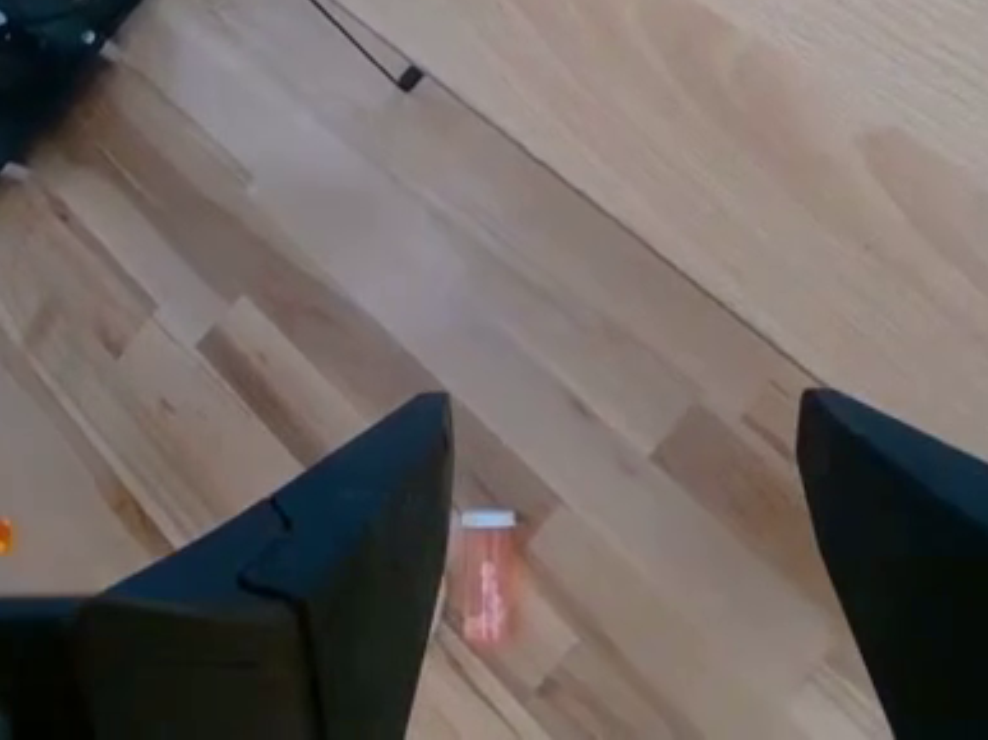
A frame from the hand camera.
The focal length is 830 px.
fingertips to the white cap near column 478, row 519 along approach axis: 0.25 meters
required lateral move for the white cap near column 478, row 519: left
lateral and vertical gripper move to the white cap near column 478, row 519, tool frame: 0.05 meters left, 0.20 meters down
